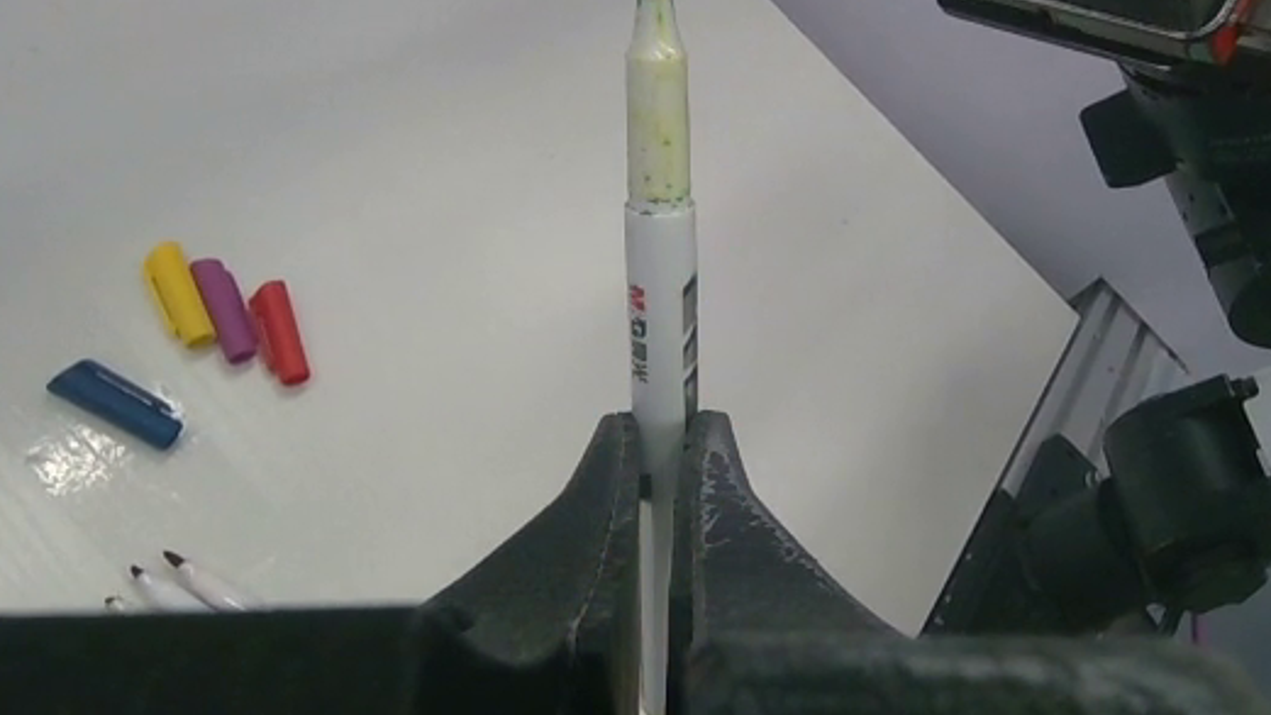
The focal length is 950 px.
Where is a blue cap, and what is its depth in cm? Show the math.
Location: (89, 386)
Opposite edges: (63, 371), (178, 434)
Apparent size = sqrt((178 - 63)**2 + (434 - 371)**2) = 131 px
Physical size ~ 4.1 cm
Distance from the camera = focal length * physical size / apparent size = 950 * 4.1 / 131 = 29.7 cm
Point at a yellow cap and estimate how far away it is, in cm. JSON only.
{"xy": [169, 279], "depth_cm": 34.5}
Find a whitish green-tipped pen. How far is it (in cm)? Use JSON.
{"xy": [657, 215], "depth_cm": 12.7}
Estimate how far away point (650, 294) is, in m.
0.130
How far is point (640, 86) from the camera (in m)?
0.122
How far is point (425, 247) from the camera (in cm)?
42.4
